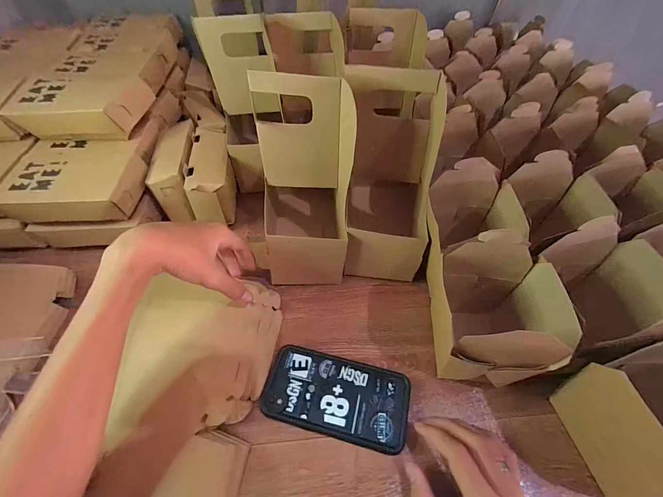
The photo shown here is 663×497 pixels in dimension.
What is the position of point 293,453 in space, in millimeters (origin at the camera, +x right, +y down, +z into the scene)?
(-36, 195, 295)

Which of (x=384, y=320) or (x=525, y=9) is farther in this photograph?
(x=525, y=9)

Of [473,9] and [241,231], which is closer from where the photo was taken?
[241,231]

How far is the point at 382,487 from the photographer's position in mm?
279

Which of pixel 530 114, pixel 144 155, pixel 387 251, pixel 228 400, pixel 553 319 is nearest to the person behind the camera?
pixel 553 319

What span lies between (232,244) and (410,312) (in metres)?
0.22

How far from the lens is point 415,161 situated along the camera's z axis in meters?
0.37

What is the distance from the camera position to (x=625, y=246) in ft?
1.00

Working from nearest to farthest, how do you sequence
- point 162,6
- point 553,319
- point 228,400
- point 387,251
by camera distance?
point 553,319, point 228,400, point 387,251, point 162,6

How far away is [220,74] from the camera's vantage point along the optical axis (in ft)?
1.54

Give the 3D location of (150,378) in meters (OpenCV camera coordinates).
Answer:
(-0.177, 0.127, 0.302)

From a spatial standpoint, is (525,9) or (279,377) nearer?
(279,377)

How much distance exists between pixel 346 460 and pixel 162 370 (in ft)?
0.65

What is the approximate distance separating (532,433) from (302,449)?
8.82 inches

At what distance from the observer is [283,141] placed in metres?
0.36

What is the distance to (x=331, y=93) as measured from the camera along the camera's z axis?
0.30 meters

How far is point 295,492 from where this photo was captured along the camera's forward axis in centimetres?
27.7

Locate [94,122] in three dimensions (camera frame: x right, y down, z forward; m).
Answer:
(-0.336, -0.179, 0.439)

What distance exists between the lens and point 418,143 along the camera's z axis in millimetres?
349

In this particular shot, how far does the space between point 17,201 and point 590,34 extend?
118.9 centimetres

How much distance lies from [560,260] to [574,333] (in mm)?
111

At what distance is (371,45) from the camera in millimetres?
613

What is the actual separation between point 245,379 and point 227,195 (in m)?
0.25
